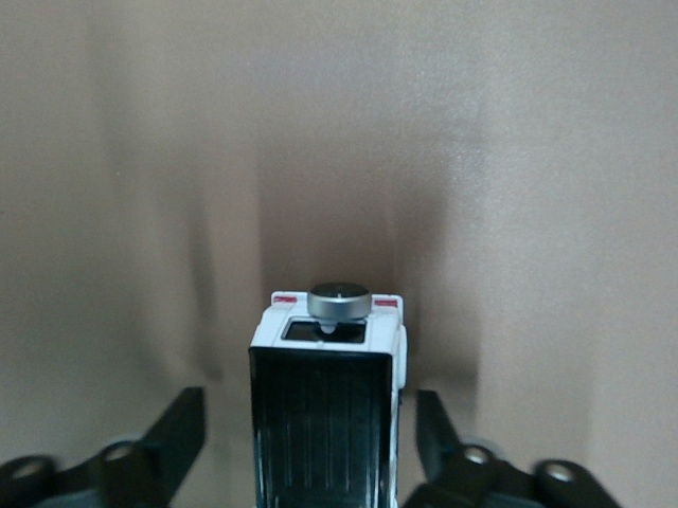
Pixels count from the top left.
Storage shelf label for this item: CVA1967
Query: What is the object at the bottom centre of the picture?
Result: a white and black toy vehicle
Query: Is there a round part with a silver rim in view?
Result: yes, there is
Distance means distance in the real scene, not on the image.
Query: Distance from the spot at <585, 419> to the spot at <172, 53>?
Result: 0.215 metres.
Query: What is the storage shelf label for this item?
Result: The storage shelf label is CVA1967.
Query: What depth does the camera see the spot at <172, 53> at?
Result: 0.152 metres.
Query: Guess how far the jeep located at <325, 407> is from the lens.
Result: 0.123 metres.
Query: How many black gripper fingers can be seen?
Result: two
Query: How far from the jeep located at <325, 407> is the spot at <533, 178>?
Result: 0.108 metres.
